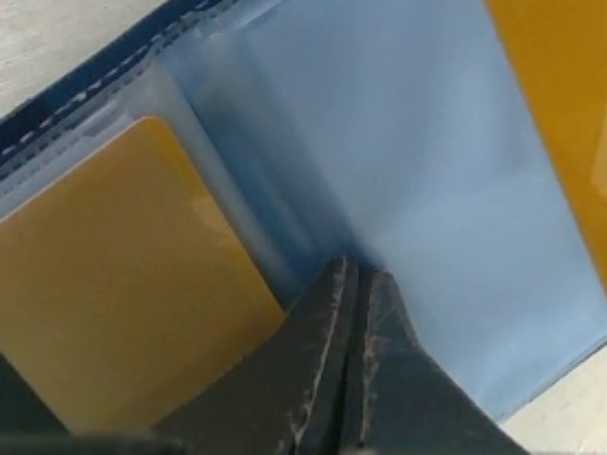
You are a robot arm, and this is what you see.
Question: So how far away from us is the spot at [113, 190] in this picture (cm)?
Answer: 12.1cm, roughly.

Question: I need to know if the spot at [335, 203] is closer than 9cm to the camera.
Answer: nope

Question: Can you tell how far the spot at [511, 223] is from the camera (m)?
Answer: 0.153m.

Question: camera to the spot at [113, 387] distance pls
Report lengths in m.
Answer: That's 0.126m.

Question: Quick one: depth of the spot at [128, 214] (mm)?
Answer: Looks like 123mm.

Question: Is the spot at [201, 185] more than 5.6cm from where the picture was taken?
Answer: yep

